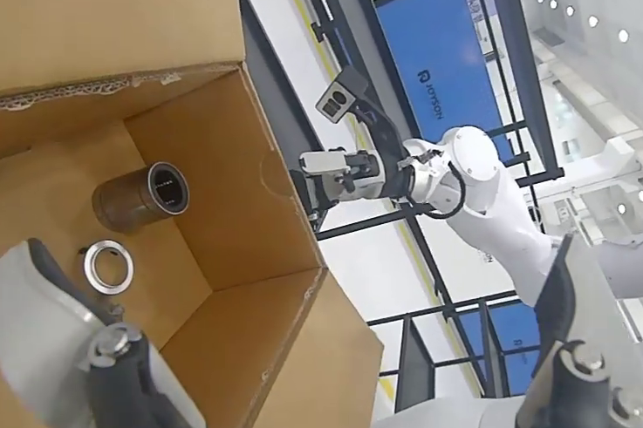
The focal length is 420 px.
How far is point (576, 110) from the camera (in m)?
5.774
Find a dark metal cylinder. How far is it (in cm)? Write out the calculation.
Location: (153, 193)
Edges: (96, 215), (186, 181)
Size in the image = √((186 − 96)² + (215 − 181)²) = 96 px
Real size ≈ 8.6 cm
Distance from the camera = focal length × real size / size in the image = 420 × 8.6 / 96 = 37.6 cm
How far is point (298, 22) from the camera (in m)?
2.797
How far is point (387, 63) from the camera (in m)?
1.211
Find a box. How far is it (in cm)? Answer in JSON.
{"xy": [32, 14], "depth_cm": 18.7}
